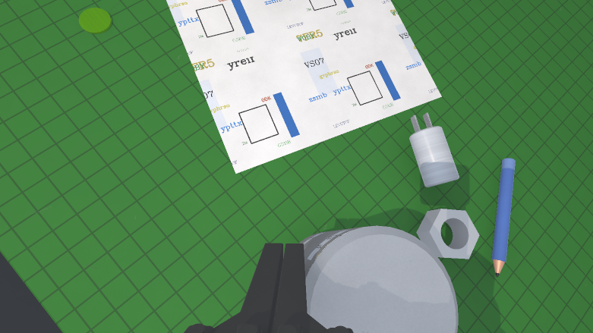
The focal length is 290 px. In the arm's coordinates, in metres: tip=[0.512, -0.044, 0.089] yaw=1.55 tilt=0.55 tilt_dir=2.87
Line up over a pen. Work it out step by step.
Pen: pixel (503, 215)
Where the gripper would land: (274, 247)
Error right in the image ≈ 0.199 m
Error up in the image ≈ 0.032 m
Image right, in the arm's axes = (cos(yaw), sin(yaw)) = (cos(1.55), sin(1.55)) = (0.021, 1.000)
Image up, in the arm's axes = (-sin(yaw), cos(yaw)) = (-1.000, 0.021)
Move = error right · image right + error up · image up = 0.199 · (0.021, 1.000) + 0.032 · (-1.000, 0.021) = (-0.028, 0.200) m
Target = tip + move = (0.512, -0.044) + (-0.028, 0.200) = (0.484, 0.156) m
Distance to move = √((-0.028)² + 0.200²) = 0.202 m
Lined up before the move (within 0.02 m)? 0.202 ≥ 0.02, so no
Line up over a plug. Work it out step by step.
Plug: pixel (432, 153)
Where the gripper would land: (274, 247)
Error right in the image ≈ 0.125 m
Error up in the image ≈ 0.080 m
Image right, in the arm's axes = (cos(yaw), sin(yaw)) = (cos(1.55), sin(1.55)) = (0.021, 1.000)
Image up, in the arm's axes = (-sin(yaw), cos(yaw)) = (-1.000, 0.021)
Move = error right · image right + error up · image up = 0.125 · (0.021, 1.000) + 0.080 · (-1.000, 0.021) = (-0.077, 0.127) m
Target = tip + move = (0.512, -0.044) + (-0.077, 0.127) = (0.435, 0.083) m
Distance to move = √((-0.077)² + 0.127²) = 0.149 m
Lined up before the move (within 0.02 m)? 0.149 ≥ 0.02, so no
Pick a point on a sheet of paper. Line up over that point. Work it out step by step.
Sheet of paper: pixel (298, 65)
Where the gripper would land: (274, 247)
Error right in the image ≈ 0.014 m
Error up in the image ≈ 0.162 m
Image right, in the arm's axes = (cos(yaw), sin(yaw)) = (cos(1.55), sin(1.55)) = (0.021, 1.000)
Image up, in the arm's axes = (-sin(yaw), cos(yaw)) = (-1.000, 0.021)
Move = error right · image right + error up · image up = 0.014 · (0.021, 1.000) + 0.162 · (-1.000, 0.021) = (-0.162, 0.017) m
Target = tip + move = (0.512, -0.044) + (-0.162, 0.017) = (0.350, -0.027) m
Distance to move = √((-0.162)² + 0.017²) = 0.163 m
Lined up before the move (within 0.02 m)? 0.163 ≥ 0.02, so no
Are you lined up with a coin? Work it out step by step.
Coin: pixel (95, 20)
Where the gripper would land: (274, 247)
Error right in the image ≈ -0.158 m
Error up in the image ≈ 0.181 m
Image right, in the arm's axes = (cos(yaw), sin(yaw)) = (cos(1.55), sin(1.55)) = (0.021, 1.000)
Image up, in the arm's axes = (-sin(yaw), cos(yaw)) = (-1.000, 0.021)
Move = error right · image right + error up · image up = -0.158 · (0.021, 1.000) + 0.181 · (-1.000, 0.021) = (-0.184, -0.154) m
Target = tip + move = (0.512, -0.044) + (-0.184, -0.154) = (0.328, -0.198) m
Distance to move = √((-0.184)² + (-0.154)²) = 0.240 m
Lined up (within 0.02 m)? 0.240 ≥ 0.02, so no
